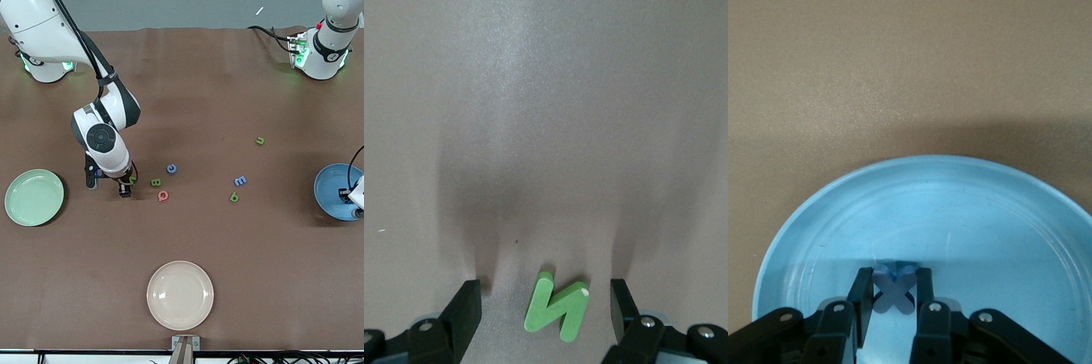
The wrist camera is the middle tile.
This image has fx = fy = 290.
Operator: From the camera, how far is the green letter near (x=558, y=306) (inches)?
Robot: 6.2 inches
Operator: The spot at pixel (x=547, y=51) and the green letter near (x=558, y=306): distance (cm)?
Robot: 13.4 centimetres
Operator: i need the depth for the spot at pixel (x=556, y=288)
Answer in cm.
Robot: 16.3 centimetres
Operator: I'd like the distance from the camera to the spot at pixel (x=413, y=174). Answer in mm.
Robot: 158 millimetres
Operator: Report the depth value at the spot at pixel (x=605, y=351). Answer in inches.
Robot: 6.6 inches
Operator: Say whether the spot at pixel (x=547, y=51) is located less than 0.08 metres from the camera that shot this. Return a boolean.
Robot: false
